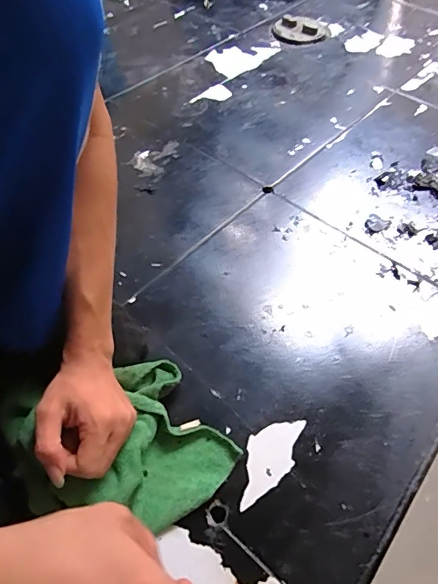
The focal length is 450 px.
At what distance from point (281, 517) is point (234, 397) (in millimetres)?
133

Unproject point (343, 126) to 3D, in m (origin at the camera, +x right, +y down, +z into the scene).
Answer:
(0.242, -0.322, 0.868)

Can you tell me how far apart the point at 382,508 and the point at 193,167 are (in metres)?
0.589

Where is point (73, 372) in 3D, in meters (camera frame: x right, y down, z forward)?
(-0.143, 0.080, 0.447)

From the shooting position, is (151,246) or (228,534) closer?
(228,534)

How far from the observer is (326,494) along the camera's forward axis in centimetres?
45.7

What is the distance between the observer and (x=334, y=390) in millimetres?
528

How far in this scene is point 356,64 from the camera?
1.067m

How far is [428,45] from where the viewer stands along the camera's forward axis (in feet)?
3.639

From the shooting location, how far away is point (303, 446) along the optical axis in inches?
19.14

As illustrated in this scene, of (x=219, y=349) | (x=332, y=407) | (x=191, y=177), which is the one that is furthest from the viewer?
(x=191, y=177)

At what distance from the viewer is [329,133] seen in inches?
33.88

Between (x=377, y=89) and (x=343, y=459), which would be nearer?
(x=343, y=459)

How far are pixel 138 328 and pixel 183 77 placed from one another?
2.275 feet

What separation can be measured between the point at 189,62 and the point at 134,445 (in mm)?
915

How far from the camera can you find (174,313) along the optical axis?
2.004 feet

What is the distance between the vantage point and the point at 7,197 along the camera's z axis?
0.321m

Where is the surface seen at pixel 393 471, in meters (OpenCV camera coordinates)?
(0.180, 0.184, 0.469)

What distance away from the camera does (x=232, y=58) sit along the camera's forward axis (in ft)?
3.498

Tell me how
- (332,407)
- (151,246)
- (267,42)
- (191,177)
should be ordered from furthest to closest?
1. (267,42)
2. (191,177)
3. (151,246)
4. (332,407)

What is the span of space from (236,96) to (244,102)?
0.099 feet

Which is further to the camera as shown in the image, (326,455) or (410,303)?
(410,303)

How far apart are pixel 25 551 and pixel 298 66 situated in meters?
1.061
